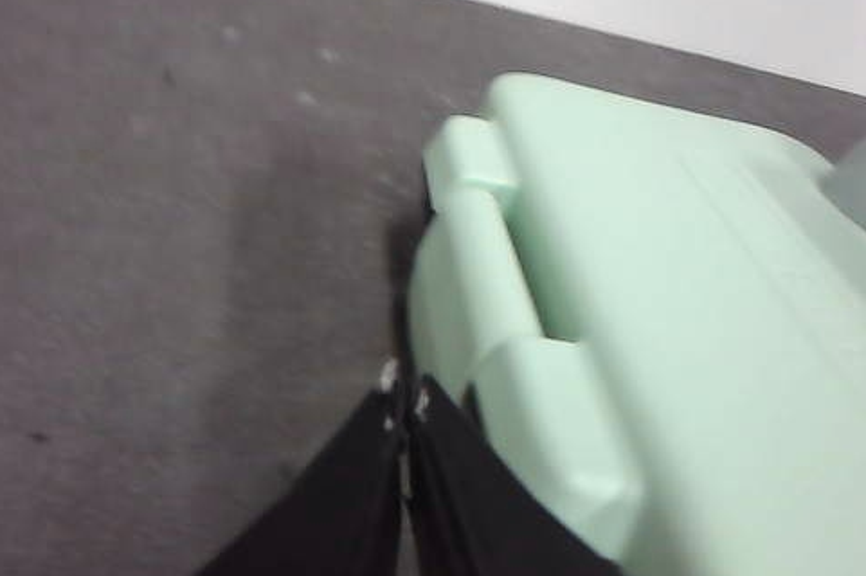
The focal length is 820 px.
What's the distance between the gripper's fingertips and the flat mint-green griddle lid @ (681, 317)?
a: 25 centimetres
b: 7 centimetres
c: 3 centimetres
d: 13 centimetres
d
